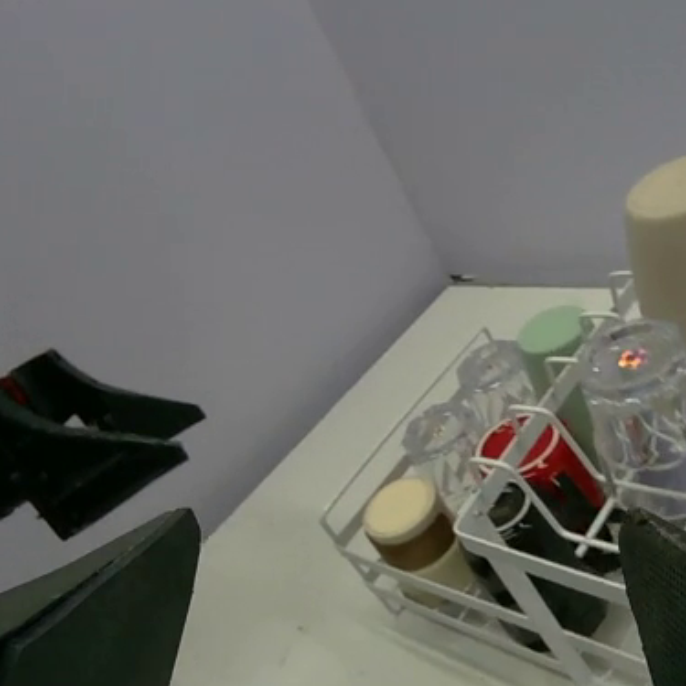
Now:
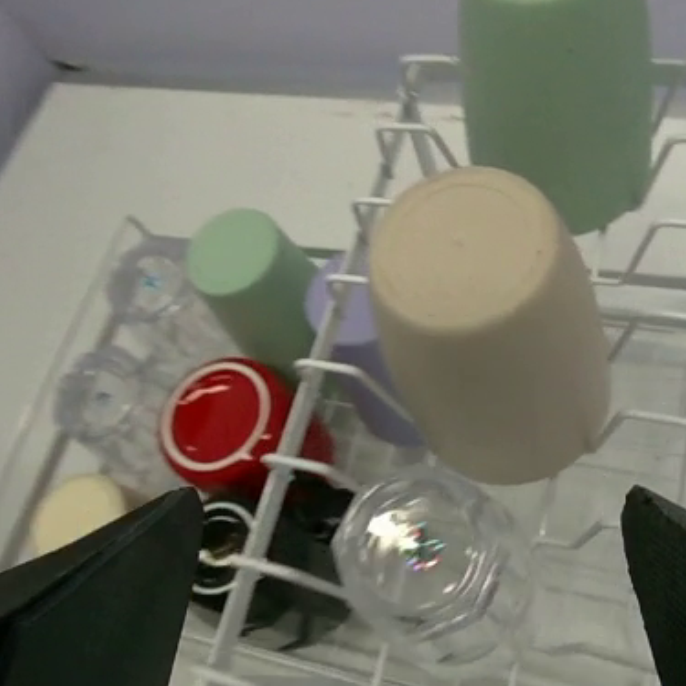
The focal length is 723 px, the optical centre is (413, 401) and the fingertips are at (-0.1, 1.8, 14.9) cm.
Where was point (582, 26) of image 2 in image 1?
out of view
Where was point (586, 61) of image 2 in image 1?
out of view
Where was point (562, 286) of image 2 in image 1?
out of view
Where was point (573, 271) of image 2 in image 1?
out of view
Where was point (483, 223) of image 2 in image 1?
out of view
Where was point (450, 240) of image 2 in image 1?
[676, 181]
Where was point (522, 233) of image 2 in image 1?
out of view
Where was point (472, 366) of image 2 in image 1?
[683, 249]
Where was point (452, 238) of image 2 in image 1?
[677, 180]
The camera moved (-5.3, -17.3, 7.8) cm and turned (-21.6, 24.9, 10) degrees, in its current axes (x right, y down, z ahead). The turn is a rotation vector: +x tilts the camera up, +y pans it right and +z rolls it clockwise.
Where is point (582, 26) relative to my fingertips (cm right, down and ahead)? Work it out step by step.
Match in image 1: out of view, so can't triangulate
Depth ≈ 21.9 cm
Right of the camera ≈ 5.2 cm
Down from the camera ≈ -11.5 cm
Offset = (right, down, depth) - fingertips = (5.2, -11.5, 21.9) - (-0.1, 1.8, 14.9) = (5.3, -13.3, 7.0) cm
Would the fingertips close on that exact spot? no
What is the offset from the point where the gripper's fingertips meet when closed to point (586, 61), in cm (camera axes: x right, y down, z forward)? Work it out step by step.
Match in image 1: out of view, so can't triangulate
Depth ≈ 22.9 cm
Right of the camera = (x - centre x) × depth / focal length = (586 - 413) × 22.9 / 723 = 5.5 cm
Down from the camera = (y - centre y) × depth / focal length = (61 - 401) × 22.9 / 723 = -10.8 cm
Offset = (right, down, depth) - fingertips = (5.5, -10.8, 22.9) - (-0.1, 1.8, 14.9) = (5.6, -12.6, 8.0) cm
Would the fingertips close on that exact spot? no
